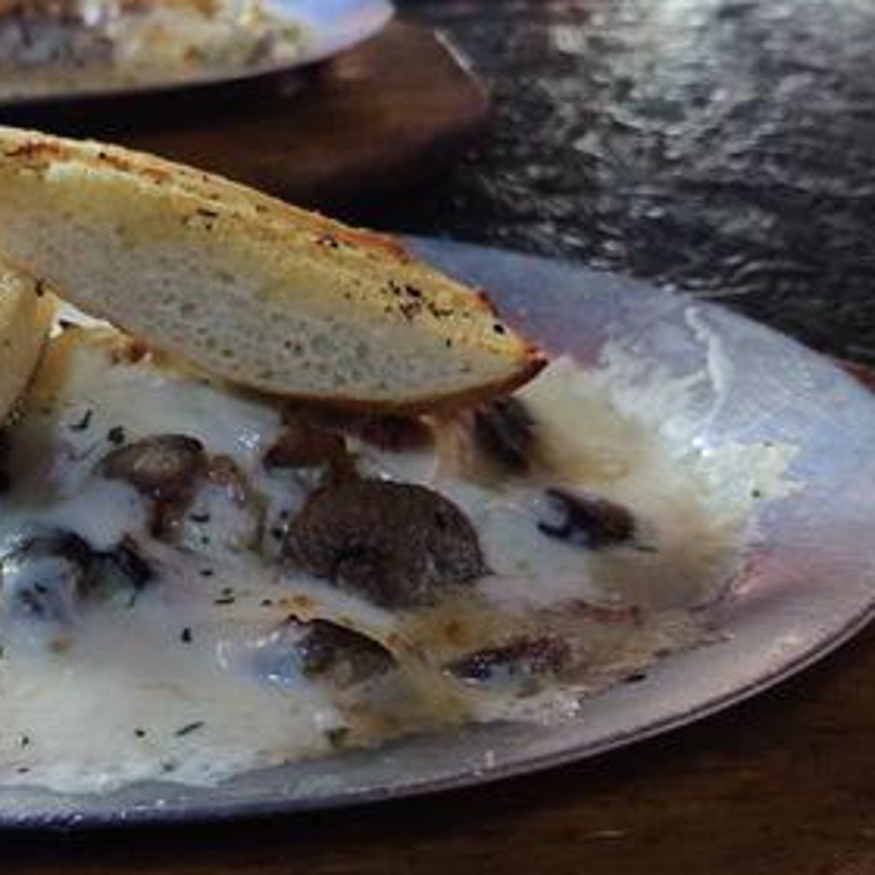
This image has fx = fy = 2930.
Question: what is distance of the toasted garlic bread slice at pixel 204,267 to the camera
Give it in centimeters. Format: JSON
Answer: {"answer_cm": 48.2}

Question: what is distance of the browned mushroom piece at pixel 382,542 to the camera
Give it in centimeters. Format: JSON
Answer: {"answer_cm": 46.2}

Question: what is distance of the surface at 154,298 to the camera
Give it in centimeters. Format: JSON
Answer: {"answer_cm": 48.4}

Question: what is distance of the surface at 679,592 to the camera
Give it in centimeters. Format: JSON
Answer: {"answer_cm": 46.6}

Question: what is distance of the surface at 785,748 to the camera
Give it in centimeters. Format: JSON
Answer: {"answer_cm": 42.5}

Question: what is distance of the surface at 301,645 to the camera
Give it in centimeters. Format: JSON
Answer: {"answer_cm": 44.0}

